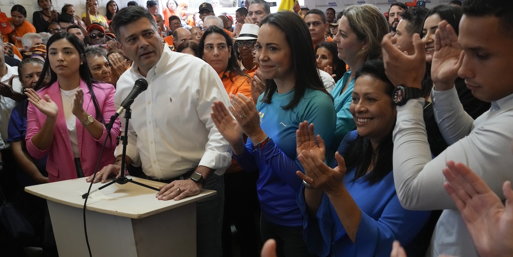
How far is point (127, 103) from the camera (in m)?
1.73
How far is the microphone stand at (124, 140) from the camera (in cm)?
182.7
